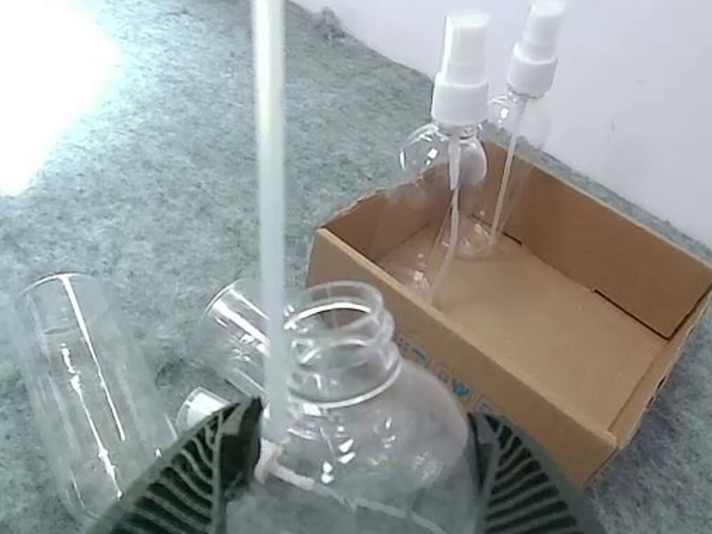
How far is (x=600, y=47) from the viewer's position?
461 mm

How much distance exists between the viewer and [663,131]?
1.493ft

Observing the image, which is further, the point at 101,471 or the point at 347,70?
the point at 347,70

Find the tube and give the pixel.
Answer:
(270, 166)

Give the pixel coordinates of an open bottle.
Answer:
[339,353]

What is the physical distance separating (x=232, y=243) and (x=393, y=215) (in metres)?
0.091

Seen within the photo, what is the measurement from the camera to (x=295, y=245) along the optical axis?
36.5cm

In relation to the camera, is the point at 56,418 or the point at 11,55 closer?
the point at 56,418

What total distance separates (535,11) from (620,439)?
0.195 metres

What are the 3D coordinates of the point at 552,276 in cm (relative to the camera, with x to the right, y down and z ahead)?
(12.2, 0.6, 39.1)

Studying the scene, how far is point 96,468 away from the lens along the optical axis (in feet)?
0.771

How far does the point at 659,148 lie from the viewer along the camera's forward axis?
46.2cm

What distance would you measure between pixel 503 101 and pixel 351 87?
213 mm

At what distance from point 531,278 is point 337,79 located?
0.817 feet

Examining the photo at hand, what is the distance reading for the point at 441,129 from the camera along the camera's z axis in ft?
0.917

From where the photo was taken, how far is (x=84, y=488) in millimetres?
229

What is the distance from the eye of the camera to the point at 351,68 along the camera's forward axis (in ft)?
1.809

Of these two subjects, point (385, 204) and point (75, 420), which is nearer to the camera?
point (75, 420)

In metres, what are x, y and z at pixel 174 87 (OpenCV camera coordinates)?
(-0.130, -0.128, 0.466)
